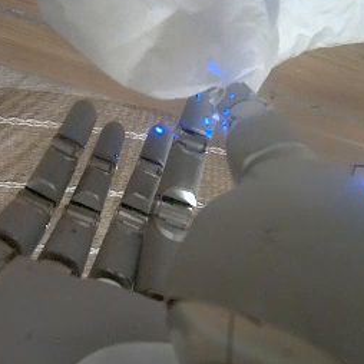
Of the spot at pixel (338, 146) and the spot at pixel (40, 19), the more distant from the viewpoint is the spot at pixel (338, 146).
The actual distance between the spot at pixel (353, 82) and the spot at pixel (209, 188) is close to 14.4 inches.
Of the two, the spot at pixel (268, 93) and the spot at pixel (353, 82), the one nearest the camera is the spot at pixel (353, 82).
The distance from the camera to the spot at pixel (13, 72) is 20.1 inches.
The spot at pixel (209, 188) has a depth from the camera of 25.7 inches.
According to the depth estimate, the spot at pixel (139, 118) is 23.5 inches from the camera.
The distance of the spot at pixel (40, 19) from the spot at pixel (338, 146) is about 17.8 inches.
